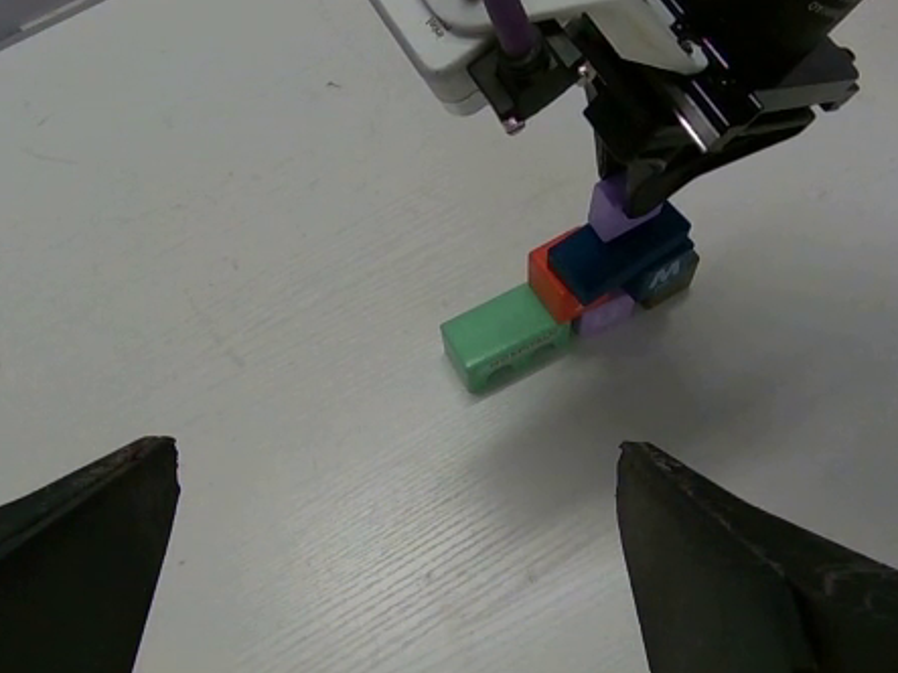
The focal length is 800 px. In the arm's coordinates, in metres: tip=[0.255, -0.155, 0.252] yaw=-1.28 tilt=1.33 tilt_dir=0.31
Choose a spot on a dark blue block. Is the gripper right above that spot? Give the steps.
Dark blue block: at (594, 268)
Going straight down, the gripper lands at: (454, 630)
Gap right in the picture ~ 0.068 m
Gap up in the picture ~ 0.144 m
Picture right, in the arm's axes = (cos(yaw), sin(yaw)) = (cos(-1.28), sin(-1.28)) = (0.287, -0.958)
Picture up, in the arm's axes = (-sin(yaw), cos(yaw)) = (0.958, 0.287)
Move = gap right * picture right + gap up * picture up = 0.068 * (0.287, -0.958) + 0.144 * (0.958, 0.287) = (0.157, -0.024) m
Goal = tip + move = (0.255, -0.155) + (0.157, -0.024) = (0.412, -0.179) m
Length of the move = sqrt(0.157**2 + (-0.024)**2) = 0.159 m
Lined up (within 0.02 m)? 0.159 >= 0.02, so no
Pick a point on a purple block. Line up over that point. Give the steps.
Purple block: at (613, 311)
Going straight down, the gripper lands at: (454, 630)
Gap right in the picture ~ 0.084 m
Gap up in the picture ~ 0.151 m
Picture right, in the arm's axes = (cos(yaw), sin(yaw)) = (cos(-1.28), sin(-1.28)) = (0.287, -0.958)
Picture up, in the arm's axes = (-sin(yaw), cos(yaw)) = (0.958, 0.287)
Move = gap right * picture right + gap up * picture up = 0.084 * (0.287, -0.958) + 0.151 * (0.958, 0.287) = (0.169, -0.037) m
Goal = tip + move = (0.255, -0.155) + (0.169, -0.037) = (0.424, -0.192) m
Length of the move = sqrt(0.169**2 + (-0.037)**2) = 0.173 m
Lined up already (within 0.02 m)? 0.173 >= 0.02, so no
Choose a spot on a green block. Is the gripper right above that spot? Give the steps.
Green block: at (497, 341)
Going straight down, the gripper lands at: (454, 630)
Gap right in the picture ~ 0.024 m
Gap up in the picture ~ 0.134 m
Picture right, in the arm's axes = (cos(yaw), sin(yaw)) = (cos(-1.28), sin(-1.28)) = (0.287, -0.958)
Picture up, in the arm's axes = (-sin(yaw), cos(yaw)) = (0.958, 0.287)
Move = gap right * picture right + gap up * picture up = 0.024 * (0.287, -0.958) + 0.134 * (0.958, 0.287) = (0.135, 0.015) m
Goal = tip + move = (0.255, -0.155) + (0.135, 0.015) = (0.390, -0.140) m
Length of the move = sqrt(0.135**2 + 0.015**2) = 0.136 m
Lined up (within 0.02 m)? 0.136 >= 0.02, so no
